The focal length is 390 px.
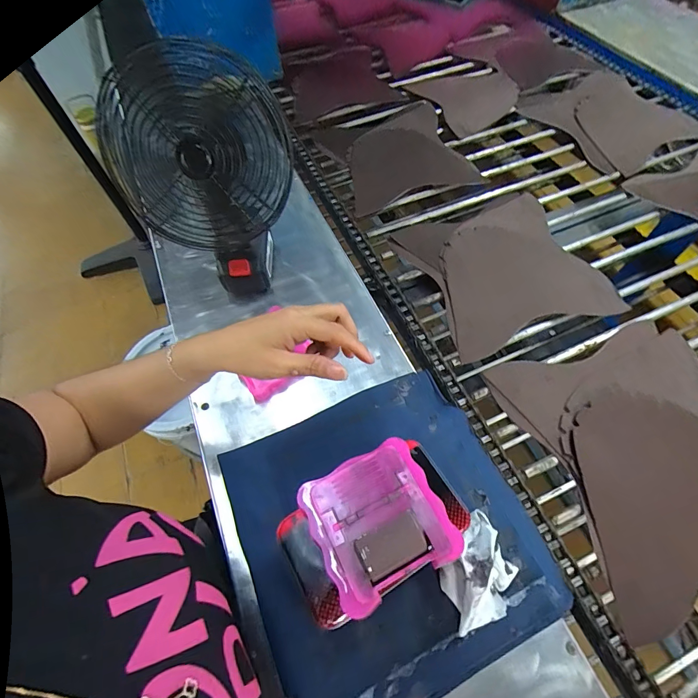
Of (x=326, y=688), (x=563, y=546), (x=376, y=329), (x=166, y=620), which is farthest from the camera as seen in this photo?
(x=376, y=329)

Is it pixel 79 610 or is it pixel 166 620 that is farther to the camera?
pixel 166 620

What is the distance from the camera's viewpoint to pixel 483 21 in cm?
97.5

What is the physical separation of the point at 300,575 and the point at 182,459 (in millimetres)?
1038

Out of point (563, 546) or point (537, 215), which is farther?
point (537, 215)

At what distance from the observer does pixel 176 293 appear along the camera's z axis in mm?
623

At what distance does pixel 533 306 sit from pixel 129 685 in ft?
2.00

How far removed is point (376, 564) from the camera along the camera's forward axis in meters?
0.30

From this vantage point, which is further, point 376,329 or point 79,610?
point 376,329

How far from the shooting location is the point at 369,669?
36.8cm

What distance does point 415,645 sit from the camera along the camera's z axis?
0.38 meters

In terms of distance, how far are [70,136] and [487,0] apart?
122.1cm

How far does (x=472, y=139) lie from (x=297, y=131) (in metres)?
0.39

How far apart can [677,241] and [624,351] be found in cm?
27.4

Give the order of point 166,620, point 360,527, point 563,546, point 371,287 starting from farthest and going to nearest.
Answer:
point 371,287 → point 563,546 → point 360,527 → point 166,620

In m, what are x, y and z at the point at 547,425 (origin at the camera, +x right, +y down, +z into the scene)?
(0.255, 0.098, 0.497)

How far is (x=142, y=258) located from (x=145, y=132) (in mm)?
1288

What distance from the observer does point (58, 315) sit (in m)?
1.62

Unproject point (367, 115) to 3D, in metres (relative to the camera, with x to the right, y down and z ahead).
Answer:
(0.043, -0.535, 0.887)

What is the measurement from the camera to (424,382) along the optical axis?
1.676ft

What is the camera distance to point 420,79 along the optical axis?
3.194ft

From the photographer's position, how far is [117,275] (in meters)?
1.62

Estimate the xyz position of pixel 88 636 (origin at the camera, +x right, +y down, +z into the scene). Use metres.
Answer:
(-0.137, 0.151, 0.204)
